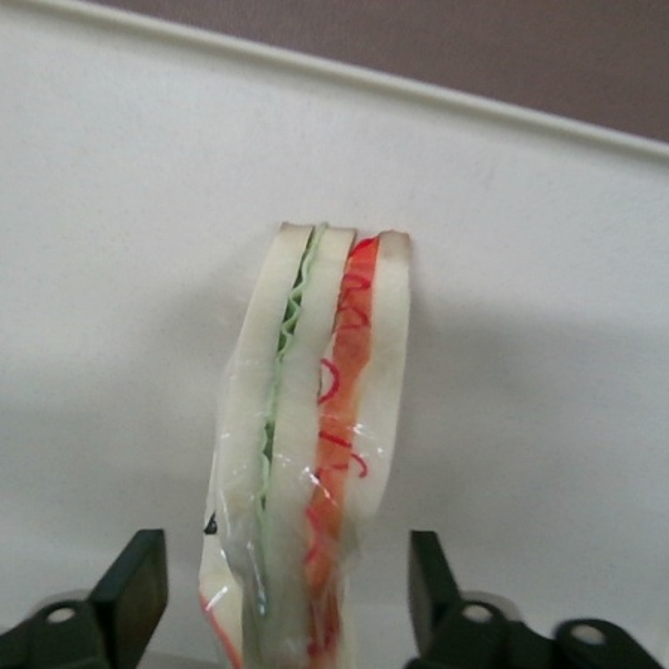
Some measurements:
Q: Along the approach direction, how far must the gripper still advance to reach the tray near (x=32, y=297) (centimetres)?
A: 6.1 centimetres
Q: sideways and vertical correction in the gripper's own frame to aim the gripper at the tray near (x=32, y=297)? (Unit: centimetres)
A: left: 9.8 centimetres, then up: 6.8 centimetres
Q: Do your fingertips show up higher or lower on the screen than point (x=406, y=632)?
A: higher
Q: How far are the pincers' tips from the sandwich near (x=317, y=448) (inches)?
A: 1.6 inches
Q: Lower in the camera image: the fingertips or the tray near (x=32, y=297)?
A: the fingertips
